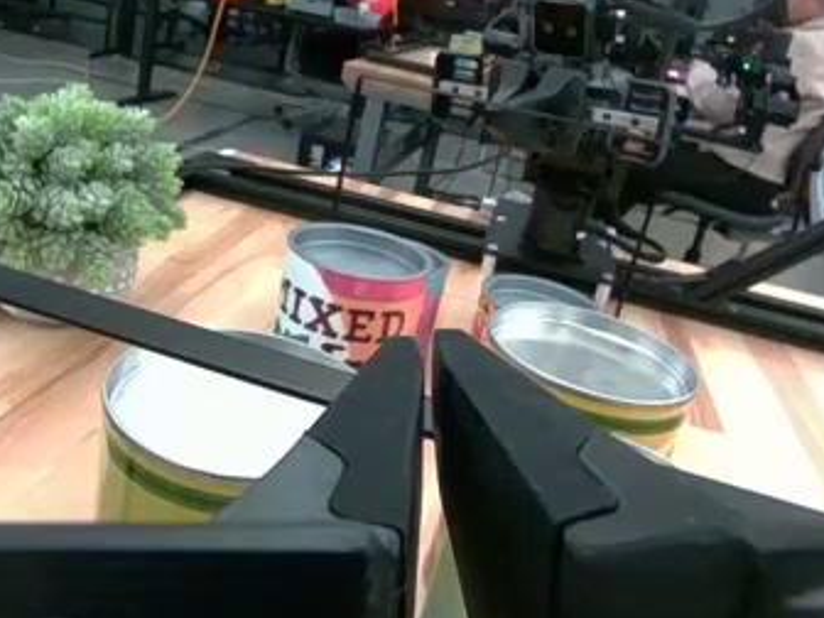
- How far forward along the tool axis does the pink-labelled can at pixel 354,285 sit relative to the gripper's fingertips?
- 14.2cm
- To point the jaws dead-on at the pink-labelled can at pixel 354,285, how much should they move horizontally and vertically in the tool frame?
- 0.9cm left and 5.1cm down
